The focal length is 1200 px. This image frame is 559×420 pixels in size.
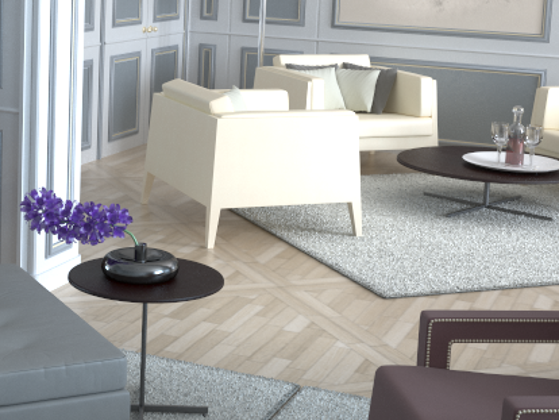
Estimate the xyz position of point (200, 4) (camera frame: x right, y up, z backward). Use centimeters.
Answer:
(-51, 133, -767)

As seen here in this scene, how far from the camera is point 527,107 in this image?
281 inches

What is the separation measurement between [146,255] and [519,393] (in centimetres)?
103

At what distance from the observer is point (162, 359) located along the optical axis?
12.1 feet

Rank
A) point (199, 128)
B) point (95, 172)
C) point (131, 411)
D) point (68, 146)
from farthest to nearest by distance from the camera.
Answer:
point (95, 172) → point (199, 128) → point (68, 146) → point (131, 411)

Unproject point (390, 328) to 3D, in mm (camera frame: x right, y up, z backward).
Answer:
(369, -395, -4141)

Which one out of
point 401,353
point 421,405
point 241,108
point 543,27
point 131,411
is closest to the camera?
point 421,405

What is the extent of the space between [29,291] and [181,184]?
7.35ft

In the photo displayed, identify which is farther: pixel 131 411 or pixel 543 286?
pixel 543 286

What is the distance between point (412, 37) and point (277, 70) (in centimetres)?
103

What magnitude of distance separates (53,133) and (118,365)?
1.69 meters

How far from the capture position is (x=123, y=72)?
692 cm

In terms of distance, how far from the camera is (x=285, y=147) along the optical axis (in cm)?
508

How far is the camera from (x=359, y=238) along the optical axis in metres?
5.27

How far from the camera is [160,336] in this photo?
3.90 m

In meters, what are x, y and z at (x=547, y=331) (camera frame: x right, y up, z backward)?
(0.60, -0.27, -2.81)

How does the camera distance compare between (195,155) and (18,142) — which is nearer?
(18,142)

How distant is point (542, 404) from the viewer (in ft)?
7.51

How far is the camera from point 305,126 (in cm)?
511

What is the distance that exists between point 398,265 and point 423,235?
21.3 inches

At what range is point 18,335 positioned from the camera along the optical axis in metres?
2.74

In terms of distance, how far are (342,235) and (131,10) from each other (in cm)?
235

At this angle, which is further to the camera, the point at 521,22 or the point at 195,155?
the point at 521,22
